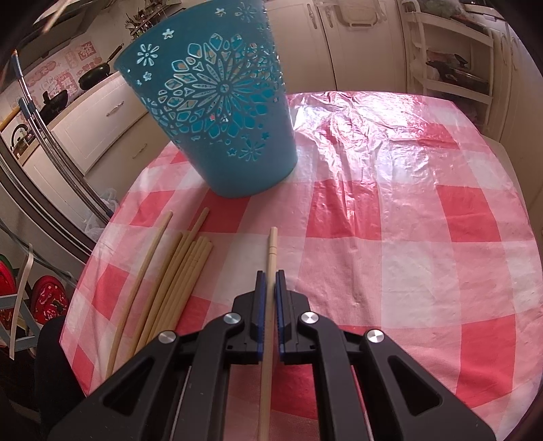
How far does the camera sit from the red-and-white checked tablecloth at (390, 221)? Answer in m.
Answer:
0.131 metres
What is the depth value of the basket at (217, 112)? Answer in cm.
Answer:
11.6 centimetres
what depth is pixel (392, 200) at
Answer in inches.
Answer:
5.5 inches
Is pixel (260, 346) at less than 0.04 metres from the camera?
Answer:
Nope
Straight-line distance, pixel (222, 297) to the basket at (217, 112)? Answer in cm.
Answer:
12.3 centimetres
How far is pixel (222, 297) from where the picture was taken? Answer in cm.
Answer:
13.4 centimetres
